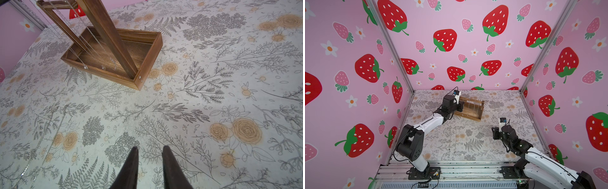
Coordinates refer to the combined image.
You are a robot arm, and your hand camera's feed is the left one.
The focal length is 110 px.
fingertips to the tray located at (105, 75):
9.5 inches
